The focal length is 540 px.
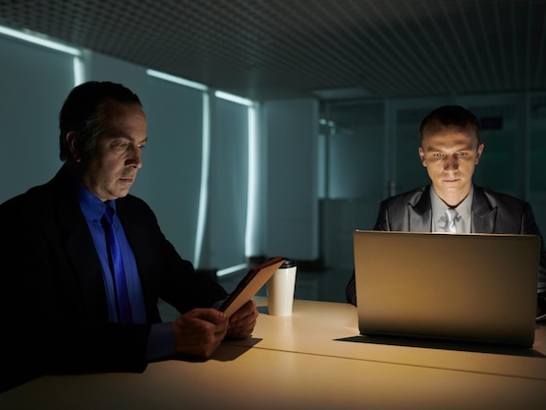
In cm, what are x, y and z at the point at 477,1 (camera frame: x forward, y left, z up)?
(371, -140, 139)

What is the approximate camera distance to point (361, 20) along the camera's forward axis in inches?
163

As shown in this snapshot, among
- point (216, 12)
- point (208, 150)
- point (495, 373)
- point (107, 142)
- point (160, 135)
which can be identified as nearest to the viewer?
point (495, 373)

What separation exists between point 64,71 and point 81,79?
0.62 ft

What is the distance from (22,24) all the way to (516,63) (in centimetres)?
472

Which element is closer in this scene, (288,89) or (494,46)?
(494,46)

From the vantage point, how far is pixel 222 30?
14.5 feet

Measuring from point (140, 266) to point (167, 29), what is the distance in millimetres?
3046

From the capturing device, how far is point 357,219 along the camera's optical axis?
829 cm

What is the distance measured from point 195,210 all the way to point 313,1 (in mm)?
3732

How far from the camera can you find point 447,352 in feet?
4.77

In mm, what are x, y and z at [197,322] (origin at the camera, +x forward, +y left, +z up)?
(1359, 190, -295)

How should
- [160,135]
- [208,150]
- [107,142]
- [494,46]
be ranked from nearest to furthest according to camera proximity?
[107,142], [494,46], [160,135], [208,150]

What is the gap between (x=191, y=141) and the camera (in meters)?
6.74

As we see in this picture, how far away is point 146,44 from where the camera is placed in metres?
4.84

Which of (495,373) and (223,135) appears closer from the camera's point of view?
(495,373)

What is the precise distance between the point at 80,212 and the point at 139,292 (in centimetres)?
34

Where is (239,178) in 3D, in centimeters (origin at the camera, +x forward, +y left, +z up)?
(805, 51, 40)

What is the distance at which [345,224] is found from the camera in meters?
8.37

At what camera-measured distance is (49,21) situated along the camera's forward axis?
13.4 feet

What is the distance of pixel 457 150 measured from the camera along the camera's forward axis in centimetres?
227

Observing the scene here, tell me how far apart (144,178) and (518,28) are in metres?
3.73

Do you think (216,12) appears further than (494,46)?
No
